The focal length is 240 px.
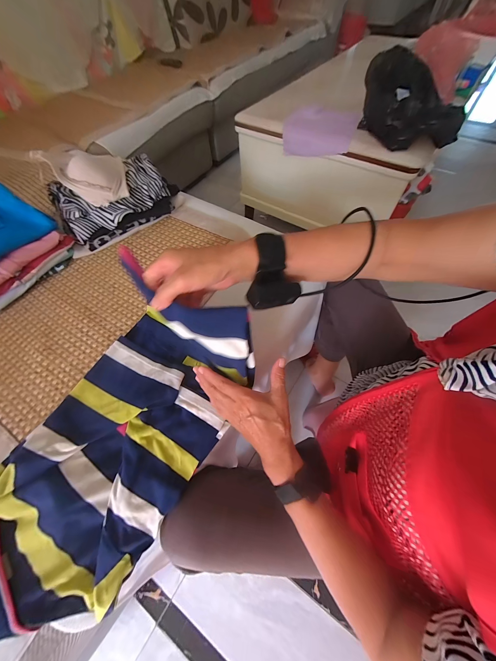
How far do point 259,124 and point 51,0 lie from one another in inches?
43.23

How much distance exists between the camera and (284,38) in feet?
4.883

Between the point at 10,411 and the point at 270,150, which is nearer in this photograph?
the point at 10,411

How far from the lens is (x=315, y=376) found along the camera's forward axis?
2.428ft

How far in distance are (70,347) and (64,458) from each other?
0.194 meters

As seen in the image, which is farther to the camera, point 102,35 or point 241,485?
point 102,35

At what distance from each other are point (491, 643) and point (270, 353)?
0.393m

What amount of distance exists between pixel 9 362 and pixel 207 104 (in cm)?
138.8

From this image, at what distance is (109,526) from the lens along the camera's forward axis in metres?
0.300

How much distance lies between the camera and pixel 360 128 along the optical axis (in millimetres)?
783

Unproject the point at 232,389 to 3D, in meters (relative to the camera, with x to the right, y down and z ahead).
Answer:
(-0.022, 0.084, 0.334)

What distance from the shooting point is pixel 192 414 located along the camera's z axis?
0.375 meters

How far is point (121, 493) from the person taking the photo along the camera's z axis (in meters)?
0.311

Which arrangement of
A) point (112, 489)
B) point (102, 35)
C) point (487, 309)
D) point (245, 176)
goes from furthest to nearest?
point (102, 35) → point (245, 176) → point (112, 489) → point (487, 309)

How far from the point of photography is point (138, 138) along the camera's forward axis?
3.164 ft

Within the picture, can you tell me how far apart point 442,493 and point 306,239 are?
0.284m

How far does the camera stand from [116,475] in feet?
1.072

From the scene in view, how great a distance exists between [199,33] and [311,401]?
215.1 cm

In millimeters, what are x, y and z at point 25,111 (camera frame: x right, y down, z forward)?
(-974, -957, 1037)

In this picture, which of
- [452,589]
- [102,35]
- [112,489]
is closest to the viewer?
[452,589]

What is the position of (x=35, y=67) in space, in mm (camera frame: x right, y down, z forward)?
(-952, -1178, 1062)

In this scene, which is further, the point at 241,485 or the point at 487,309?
the point at 241,485

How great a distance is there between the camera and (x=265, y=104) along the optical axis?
1.073m
